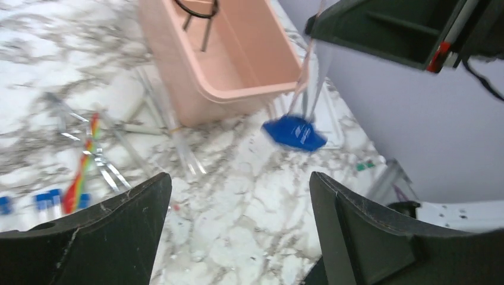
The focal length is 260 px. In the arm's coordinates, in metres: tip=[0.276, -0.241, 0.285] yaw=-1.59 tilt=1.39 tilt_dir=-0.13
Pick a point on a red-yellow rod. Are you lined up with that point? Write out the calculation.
Red-yellow rod: at (83, 169)
Where the gripper would land if lowered straight down: (147, 238)
Offset right in the picture ~ -0.099 m
Offset up in the picture ~ 0.080 m
Picture right, in the arm's axes = (cos(yaw), sin(yaw)) = (cos(-1.59), sin(-1.59)) = (-0.019, -1.000)
Picture up, in the arm's axes = (-sin(yaw), cos(yaw)) = (1.000, -0.019)
Move = offset right * picture right + offset up * picture up = -0.099 * (-0.019, -1.000) + 0.080 * (1.000, -0.019) = (0.082, 0.097) m
Target = tip + move = (0.276, -0.241) + (0.082, 0.097) = (0.358, -0.144) m
Length of the move = sqrt(0.082**2 + 0.097**2) = 0.127 m
Lined up (within 0.02 m)? 0.127 >= 0.02, so no
